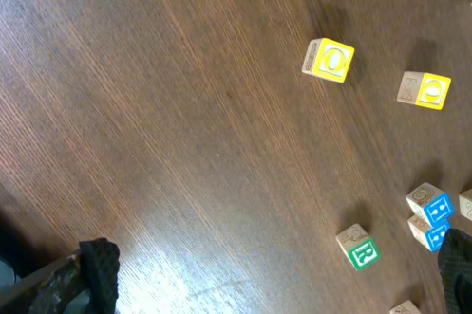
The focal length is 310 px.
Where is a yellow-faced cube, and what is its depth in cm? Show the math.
Location: (329, 56)
Endpoints: (307, 53), (349, 65)
Span in pixels = sqrt((349 - 307)^2 + (65 - 53)^2) = 44 px
Real span: about 3.8 cm
Distance from the camera = focal length * real span / span in pixels = 310 * 3.8 / 44 = 26.8 cm
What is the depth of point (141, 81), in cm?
26.1
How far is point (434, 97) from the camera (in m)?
0.288
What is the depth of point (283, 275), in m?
0.344
